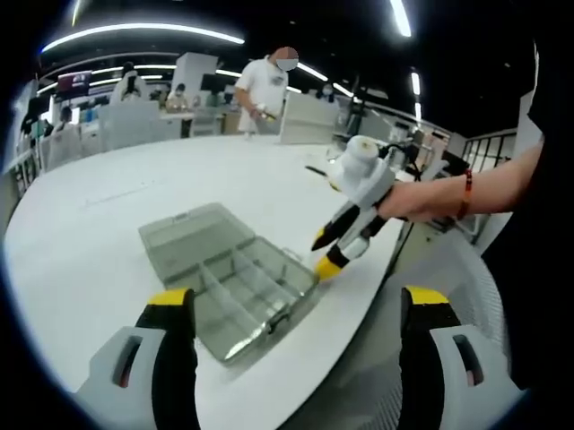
Query: If I'm looking through this camera, how far away is point (233, 334), in cm? Number only.
Result: 18.2
Query: Between point (261, 146) and the box at (242, 291), how far is it, in cm? Number only.
Result: 96.6
Query: From the camera, how far is the box at (242, 291), in cm? Number only.
Result: 24.2
Query: depth from camera for point (365, 322)
Give it in cm. Number only.
Result: 24.4
Query: please estimate depth for point (337, 144)
Give it in cm. Number only.
Result: 172.0
Query: Between point (437, 130) and point (277, 217), what's closest to the camera?
Result: point (277, 217)
